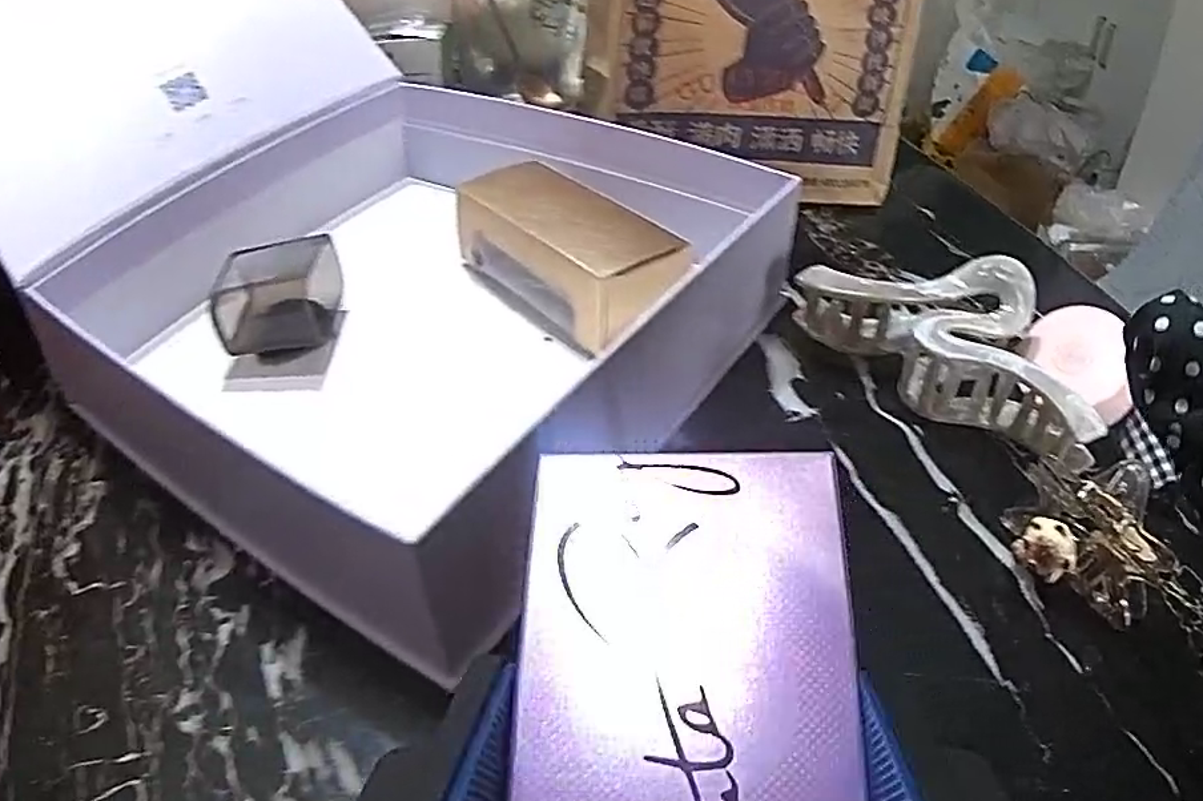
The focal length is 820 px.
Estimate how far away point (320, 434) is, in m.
0.267
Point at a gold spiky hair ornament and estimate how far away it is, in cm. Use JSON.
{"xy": [1094, 551], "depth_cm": 22.8}
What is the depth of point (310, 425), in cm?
26.9
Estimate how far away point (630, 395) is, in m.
0.239
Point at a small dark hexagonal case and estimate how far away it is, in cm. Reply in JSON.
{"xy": [278, 296], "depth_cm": 27.3}
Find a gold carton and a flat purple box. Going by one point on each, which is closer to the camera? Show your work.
Gold carton: at (571, 252), depth ≈ 28.6 cm
Flat purple box: at (688, 737), depth ≈ 10.8 cm
Comparison: 10.8 < 28.6
Closer: flat purple box
